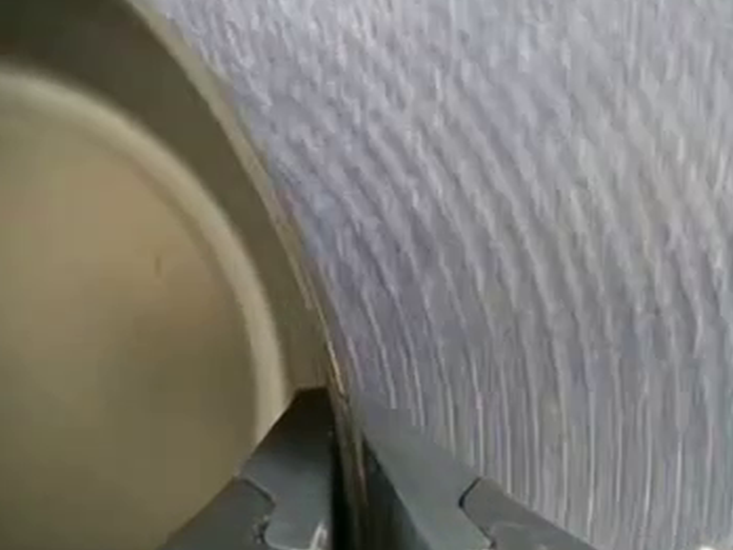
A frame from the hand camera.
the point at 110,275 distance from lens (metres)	0.127
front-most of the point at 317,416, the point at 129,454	point at 317,416
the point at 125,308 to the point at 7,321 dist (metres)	0.026
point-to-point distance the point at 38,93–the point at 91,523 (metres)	0.086
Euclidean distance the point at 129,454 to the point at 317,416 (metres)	0.055
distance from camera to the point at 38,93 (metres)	0.123
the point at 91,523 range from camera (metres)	0.130
